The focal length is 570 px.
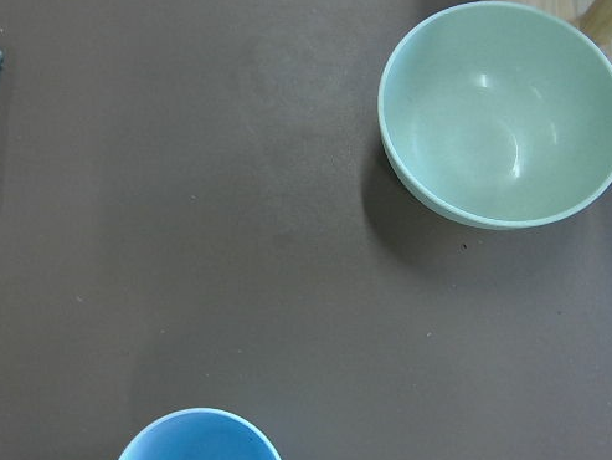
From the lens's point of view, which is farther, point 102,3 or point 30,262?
point 102,3

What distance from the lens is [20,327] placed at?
0.336 m

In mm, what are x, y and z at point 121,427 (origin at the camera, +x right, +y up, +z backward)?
(-105, -112, -323)

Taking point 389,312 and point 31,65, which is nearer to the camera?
point 389,312

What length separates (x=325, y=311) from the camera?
34.3cm

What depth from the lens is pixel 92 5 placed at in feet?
1.291

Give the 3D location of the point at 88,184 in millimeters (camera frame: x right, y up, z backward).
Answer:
(-139, 29, -360)

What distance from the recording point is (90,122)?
0.371m

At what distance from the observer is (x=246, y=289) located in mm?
345

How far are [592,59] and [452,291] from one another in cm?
15.3

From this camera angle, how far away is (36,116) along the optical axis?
371 mm

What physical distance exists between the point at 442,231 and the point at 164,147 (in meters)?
0.184

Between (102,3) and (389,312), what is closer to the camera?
(389,312)

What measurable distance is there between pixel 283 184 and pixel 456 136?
11.2 cm

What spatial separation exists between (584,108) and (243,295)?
0.226m

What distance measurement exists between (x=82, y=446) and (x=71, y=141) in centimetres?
18.8

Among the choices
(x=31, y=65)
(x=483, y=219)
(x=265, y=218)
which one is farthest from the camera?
(x=31, y=65)

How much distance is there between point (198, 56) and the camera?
1.262 feet

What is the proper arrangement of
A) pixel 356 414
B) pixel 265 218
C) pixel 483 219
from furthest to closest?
1. pixel 265 218
2. pixel 356 414
3. pixel 483 219

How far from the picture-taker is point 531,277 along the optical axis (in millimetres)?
351

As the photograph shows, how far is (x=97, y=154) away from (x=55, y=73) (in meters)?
0.068

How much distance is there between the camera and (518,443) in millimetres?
326

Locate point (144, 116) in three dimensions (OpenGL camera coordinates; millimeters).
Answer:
(-106, 75, -373)
